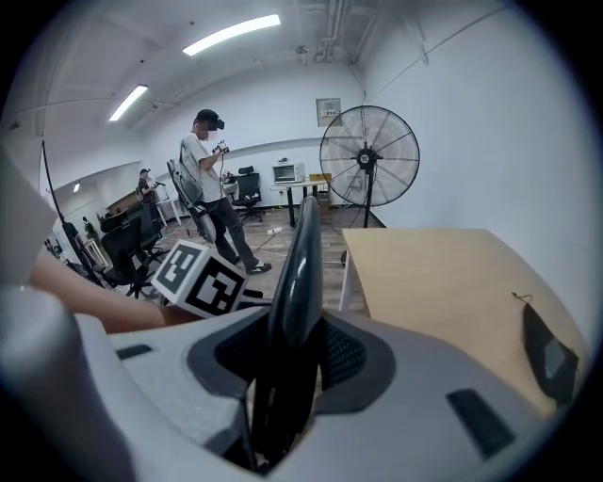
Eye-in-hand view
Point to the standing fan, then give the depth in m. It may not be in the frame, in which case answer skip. 369,156, 0.9 meters
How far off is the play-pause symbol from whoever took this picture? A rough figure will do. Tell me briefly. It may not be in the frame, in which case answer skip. skip
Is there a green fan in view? no
